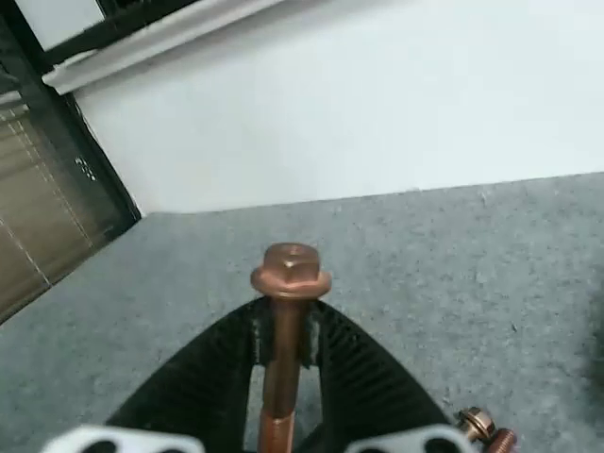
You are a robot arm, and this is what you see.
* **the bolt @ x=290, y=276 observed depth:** 10.3 centimeters
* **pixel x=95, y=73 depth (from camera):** 60.7 centimeters
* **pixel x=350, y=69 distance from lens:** 46.1 centimeters
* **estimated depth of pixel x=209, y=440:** 7.7 centimeters
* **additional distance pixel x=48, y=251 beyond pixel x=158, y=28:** 19.5 centimeters
